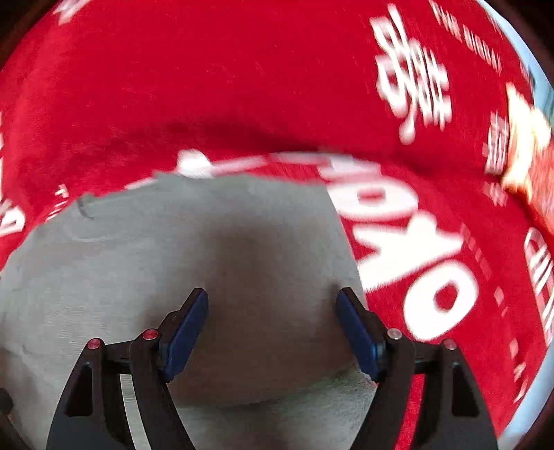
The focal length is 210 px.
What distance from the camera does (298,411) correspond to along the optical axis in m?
0.092

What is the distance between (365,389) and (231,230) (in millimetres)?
153

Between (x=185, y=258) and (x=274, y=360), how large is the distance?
0.325ft

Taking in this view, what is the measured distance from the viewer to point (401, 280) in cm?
15.4

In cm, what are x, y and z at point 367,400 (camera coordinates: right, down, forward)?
(5.7, 9.8, 9.0)

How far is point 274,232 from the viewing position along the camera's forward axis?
172mm

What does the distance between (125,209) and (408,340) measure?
262 mm

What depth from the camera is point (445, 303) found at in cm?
13.8

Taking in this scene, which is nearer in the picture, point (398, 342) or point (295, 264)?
point (398, 342)

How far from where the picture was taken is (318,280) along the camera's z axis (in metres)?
0.145

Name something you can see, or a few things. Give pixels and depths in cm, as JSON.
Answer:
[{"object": "grey garment", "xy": [173, 249], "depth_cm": 16.0}, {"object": "red cloth", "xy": [242, 69], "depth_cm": 15.9}]

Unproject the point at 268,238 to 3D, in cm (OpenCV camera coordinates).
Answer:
(-0.2, 0.2, 16.7)

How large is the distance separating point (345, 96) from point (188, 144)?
188mm

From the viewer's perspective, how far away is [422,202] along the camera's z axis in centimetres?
23.1

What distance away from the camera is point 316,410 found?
91mm

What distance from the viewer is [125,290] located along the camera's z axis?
5.33 inches

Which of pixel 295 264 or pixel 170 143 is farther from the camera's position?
pixel 170 143

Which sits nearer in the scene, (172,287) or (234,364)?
(234,364)
